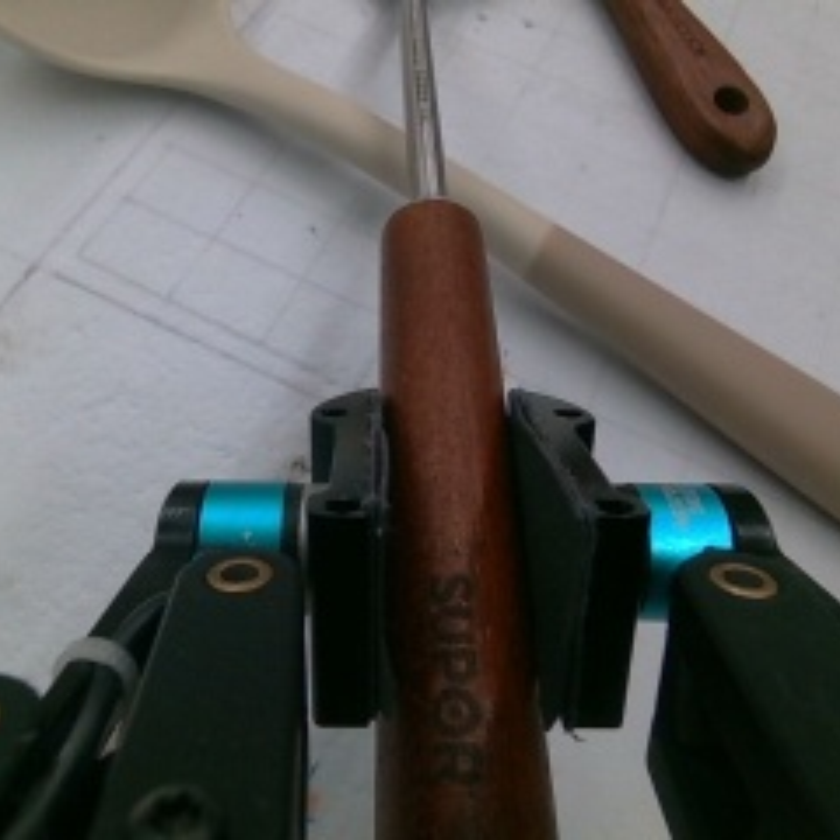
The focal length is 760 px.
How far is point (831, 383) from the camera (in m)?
0.181
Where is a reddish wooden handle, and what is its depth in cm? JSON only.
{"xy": [708, 96], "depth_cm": 20.1}
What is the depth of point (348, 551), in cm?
7.5
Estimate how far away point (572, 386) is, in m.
0.173
